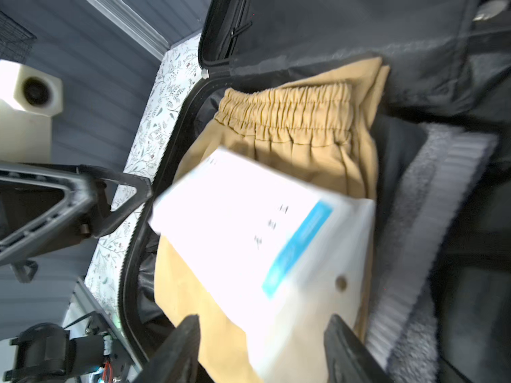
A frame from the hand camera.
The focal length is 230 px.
- To tow the white packet at (269, 237) over to the luggage, which way should the robot drag it, left or right?
A: right B: left
- A
- If the white packet at (269, 237) were shoved sideways into the luggage, which side of the white packet at (269, 237) would take the hit, left or right, as the camera sees it?
A: right B: left
- A
- Discarding the one that sits lower in the picture, which of the luggage or the white packet at (269, 237) is kept?
A: the white packet B: the luggage
- B
